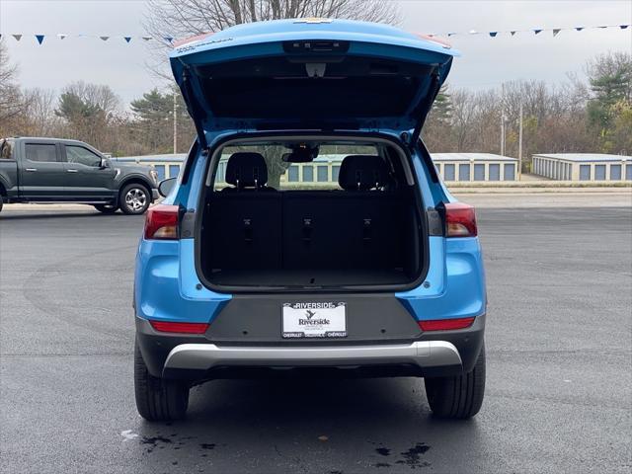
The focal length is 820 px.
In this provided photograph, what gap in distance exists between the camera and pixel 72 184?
1894 centimetres

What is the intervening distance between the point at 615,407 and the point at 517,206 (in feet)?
64.0

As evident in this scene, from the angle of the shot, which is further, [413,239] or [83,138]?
[83,138]

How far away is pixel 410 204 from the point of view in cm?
452

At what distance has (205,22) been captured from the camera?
26.4 meters

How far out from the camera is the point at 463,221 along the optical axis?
410 cm

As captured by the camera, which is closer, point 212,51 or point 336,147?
point 212,51

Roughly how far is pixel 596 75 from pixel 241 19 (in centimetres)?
4619

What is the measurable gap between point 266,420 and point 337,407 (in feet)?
1.56

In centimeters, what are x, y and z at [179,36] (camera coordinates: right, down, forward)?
(-441, -647, 2641)

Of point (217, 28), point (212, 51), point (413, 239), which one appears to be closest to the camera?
point (212, 51)

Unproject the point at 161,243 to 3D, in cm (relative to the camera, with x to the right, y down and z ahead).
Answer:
(-75, 3, 400)

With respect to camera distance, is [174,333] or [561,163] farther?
[561,163]

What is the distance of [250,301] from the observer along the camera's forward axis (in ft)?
12.8

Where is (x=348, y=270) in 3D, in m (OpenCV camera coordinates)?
(0.19, 0.20, 4.89)

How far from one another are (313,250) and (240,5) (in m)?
22.4

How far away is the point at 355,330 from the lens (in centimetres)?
389

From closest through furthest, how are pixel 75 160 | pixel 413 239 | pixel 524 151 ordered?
pixel 413 239
pixel 75 160
pixel 524 151

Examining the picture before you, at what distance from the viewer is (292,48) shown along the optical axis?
367cm

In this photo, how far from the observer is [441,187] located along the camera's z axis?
429 cm

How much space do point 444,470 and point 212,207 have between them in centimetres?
196

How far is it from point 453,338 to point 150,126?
2468 inches

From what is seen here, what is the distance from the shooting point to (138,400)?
443 centimetres
